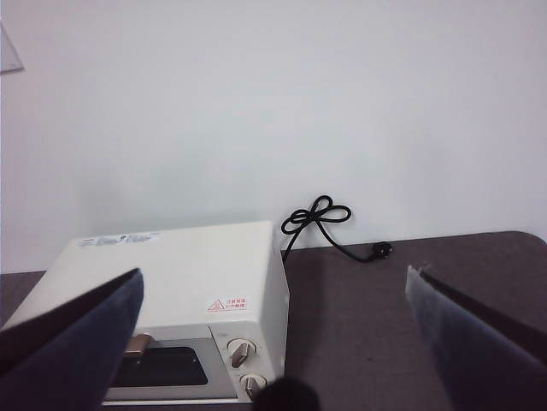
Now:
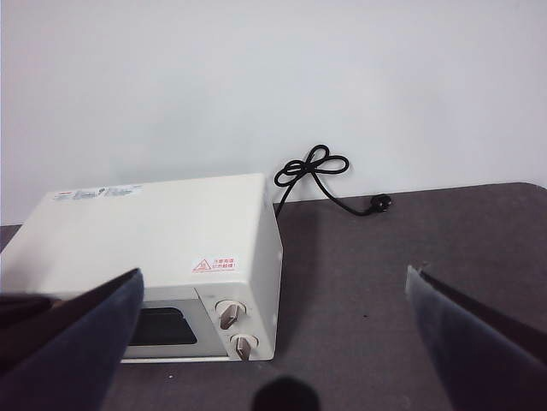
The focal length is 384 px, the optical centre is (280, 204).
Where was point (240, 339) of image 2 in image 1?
[250, 379]
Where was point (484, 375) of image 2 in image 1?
on the gripper
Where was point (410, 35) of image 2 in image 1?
[402, 100]
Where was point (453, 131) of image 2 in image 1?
[446, 183]
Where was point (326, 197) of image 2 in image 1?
[330, 244]
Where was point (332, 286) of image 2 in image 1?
[337, 330]
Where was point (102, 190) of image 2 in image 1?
[123, 237]
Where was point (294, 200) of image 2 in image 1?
[300, 247]
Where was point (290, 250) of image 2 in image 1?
[296, 295]
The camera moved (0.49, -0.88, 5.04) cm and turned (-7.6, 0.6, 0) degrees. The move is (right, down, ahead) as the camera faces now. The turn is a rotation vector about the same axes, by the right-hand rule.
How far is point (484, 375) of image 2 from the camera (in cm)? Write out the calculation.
Match in image 1: it moves with the camera, so can't triangulate
Depth ≈ 9.4 cm
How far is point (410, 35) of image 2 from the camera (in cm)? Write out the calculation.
Match in image 1: (402, 100)
Lens distortion: small
Corrected for the turn = (402, 100) rotated by (7.6, -0.6, 0) degrees = (403, 43)
Shift in y = 43 − 35 = 8 px, too small to triangulate
Depth ≈ 61.0 cm
